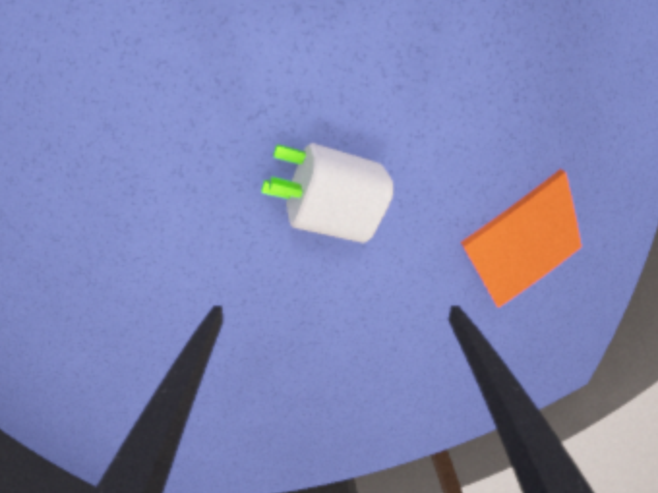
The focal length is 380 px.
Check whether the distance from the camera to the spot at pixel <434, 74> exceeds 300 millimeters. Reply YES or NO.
NO.
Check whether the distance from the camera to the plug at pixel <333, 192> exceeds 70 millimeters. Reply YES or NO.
YES.
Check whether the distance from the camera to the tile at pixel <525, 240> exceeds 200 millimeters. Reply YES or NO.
YES.
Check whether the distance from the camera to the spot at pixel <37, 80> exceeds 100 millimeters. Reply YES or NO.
YES.
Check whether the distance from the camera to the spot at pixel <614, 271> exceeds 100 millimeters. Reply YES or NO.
YES.
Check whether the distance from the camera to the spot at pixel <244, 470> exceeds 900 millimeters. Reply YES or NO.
NO.
